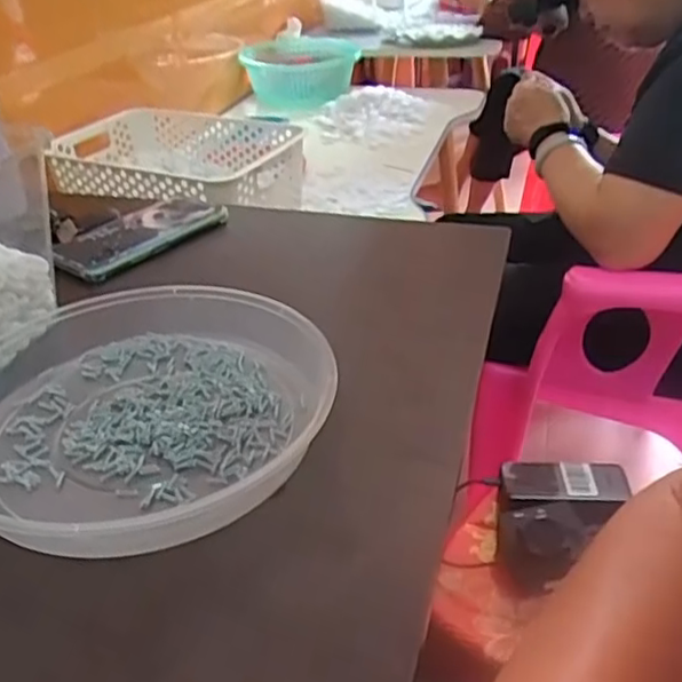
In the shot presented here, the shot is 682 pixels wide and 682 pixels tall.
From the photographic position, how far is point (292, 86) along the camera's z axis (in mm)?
1510

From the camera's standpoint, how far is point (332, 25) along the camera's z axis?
206.6cm

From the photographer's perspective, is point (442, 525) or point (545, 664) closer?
point (545, 664)

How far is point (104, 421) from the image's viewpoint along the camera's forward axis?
45.9 centimetres

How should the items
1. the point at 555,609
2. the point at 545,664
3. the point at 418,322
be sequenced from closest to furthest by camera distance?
the point at 545,664
the point at 555,609
the point at 418,322

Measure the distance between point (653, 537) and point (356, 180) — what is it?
86.4 cm

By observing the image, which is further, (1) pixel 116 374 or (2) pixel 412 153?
(2) pixel 412 153

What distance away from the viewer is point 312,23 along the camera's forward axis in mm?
2114

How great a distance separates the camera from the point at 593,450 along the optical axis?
149.8 centimetres

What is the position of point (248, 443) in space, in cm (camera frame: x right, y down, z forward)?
(-5.5, 6.1, 43.6)

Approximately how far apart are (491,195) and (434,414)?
6.701ft

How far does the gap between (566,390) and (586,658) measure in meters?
0.765

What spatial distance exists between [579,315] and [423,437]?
504mm

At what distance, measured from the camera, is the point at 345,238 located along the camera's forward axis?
0.691 metres

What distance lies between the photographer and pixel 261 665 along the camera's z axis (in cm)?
31.4

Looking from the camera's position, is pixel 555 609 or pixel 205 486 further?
pixel 205 486

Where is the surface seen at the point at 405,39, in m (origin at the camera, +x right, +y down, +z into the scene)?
(0.147, -0.686, 1.645)

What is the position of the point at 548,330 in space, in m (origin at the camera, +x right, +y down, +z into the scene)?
(0.261, -0.014, 0.917)

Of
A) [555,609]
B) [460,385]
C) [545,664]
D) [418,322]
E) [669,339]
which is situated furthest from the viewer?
[669,339]

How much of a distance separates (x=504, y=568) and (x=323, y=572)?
405 mm

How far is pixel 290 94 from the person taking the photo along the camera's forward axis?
1523 millimetres

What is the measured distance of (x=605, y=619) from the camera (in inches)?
10.98

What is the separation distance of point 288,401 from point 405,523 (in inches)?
4.65
